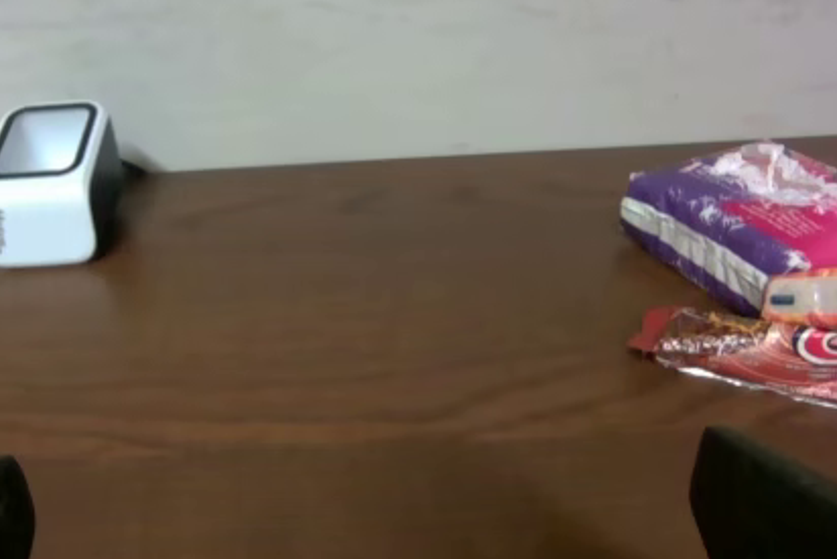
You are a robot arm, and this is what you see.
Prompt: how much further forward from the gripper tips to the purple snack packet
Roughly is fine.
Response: approximately 29 centimeters

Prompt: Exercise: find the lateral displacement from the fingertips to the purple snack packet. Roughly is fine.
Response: 24 centimeters to the right

